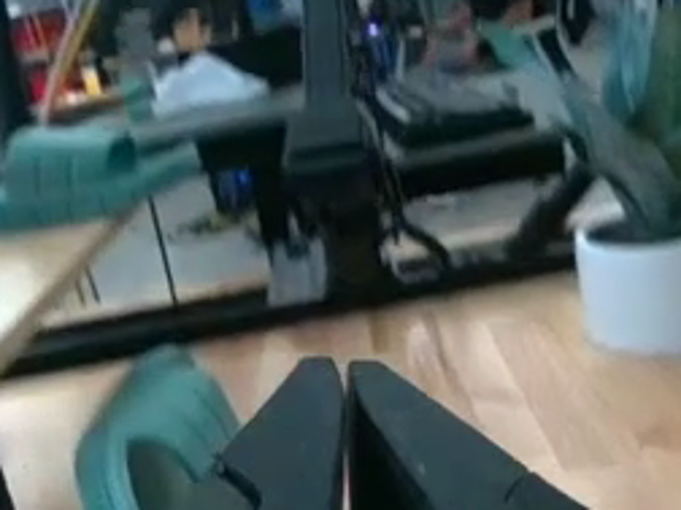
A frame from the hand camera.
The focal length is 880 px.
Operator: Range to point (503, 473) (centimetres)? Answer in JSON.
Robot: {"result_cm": 7.5}
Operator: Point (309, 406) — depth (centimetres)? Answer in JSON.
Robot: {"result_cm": 9.0}
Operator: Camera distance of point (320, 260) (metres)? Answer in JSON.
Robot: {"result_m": 0.723}
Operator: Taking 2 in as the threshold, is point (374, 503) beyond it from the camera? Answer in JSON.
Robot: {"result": true}
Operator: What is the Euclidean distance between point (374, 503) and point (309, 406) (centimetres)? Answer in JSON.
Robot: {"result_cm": 1.1}
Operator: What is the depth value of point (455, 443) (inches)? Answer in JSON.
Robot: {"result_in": 3.2}
